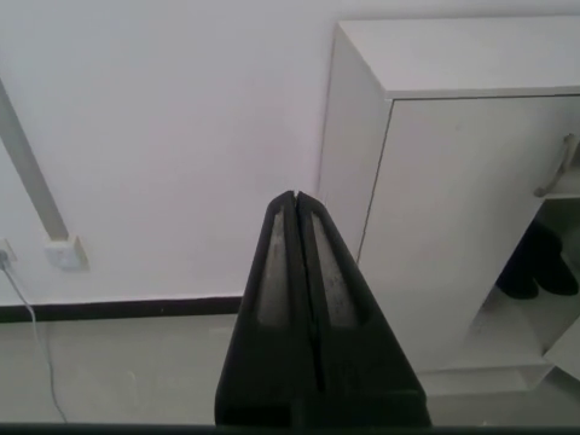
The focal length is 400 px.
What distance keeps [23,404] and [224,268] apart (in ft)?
1.938

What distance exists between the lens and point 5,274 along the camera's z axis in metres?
0.933

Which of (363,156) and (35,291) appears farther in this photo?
(35,291)

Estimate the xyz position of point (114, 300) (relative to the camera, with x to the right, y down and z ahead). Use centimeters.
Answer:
(-47.7, 22.4, 103.7)

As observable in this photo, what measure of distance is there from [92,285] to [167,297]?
0.194 m

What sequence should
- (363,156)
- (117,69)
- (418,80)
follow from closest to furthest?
(418,80) → (363,156) → (117,69)

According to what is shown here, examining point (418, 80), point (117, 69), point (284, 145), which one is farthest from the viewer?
point (284, 145)

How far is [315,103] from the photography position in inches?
28.81

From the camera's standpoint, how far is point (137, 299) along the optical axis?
104.6cm

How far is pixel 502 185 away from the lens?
53.3 cm

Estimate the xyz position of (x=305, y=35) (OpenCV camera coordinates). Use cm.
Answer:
(2.4, -29.8, 65.4)

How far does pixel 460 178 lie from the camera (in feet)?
1.683

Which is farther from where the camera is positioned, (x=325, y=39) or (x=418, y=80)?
(x=325, y=39)

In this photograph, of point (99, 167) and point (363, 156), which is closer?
point (363, 156)

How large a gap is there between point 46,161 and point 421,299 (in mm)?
746

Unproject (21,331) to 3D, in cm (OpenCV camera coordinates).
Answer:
(-74.7, 31.7, 104.0)

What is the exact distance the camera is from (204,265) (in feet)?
3.242

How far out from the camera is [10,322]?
104.9cm

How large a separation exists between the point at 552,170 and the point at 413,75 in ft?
0.772

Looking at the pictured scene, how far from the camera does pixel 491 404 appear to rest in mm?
1000

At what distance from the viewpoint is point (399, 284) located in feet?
2.133

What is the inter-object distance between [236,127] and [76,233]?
0.455m

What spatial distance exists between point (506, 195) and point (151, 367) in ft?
2.931
